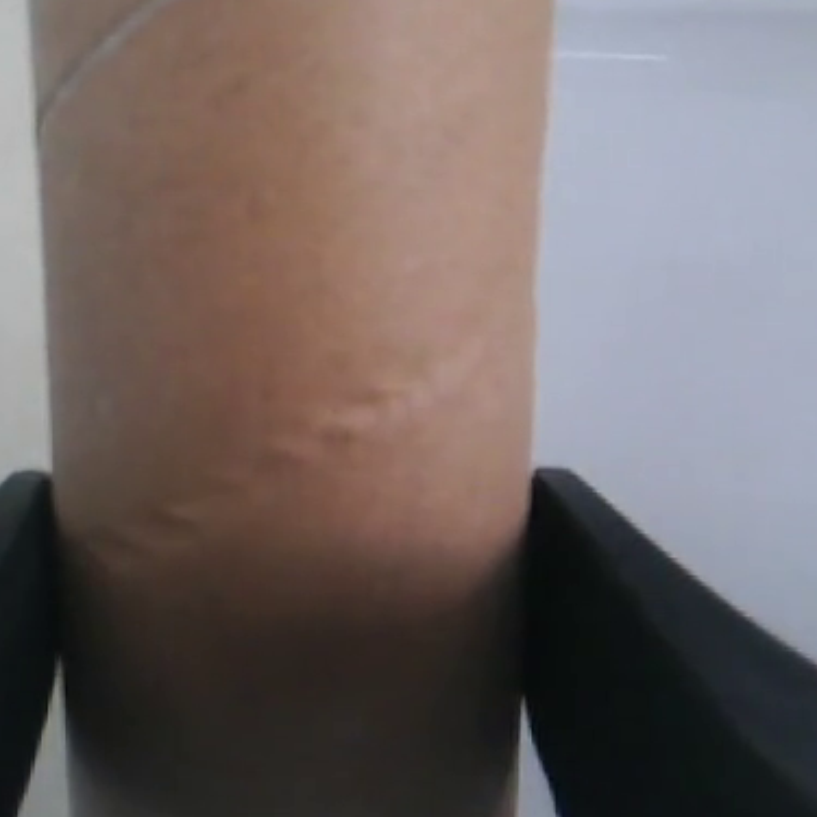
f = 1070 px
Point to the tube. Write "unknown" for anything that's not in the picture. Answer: (297, 223)
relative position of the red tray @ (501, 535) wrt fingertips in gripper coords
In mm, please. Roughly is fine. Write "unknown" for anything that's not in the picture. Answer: unknown
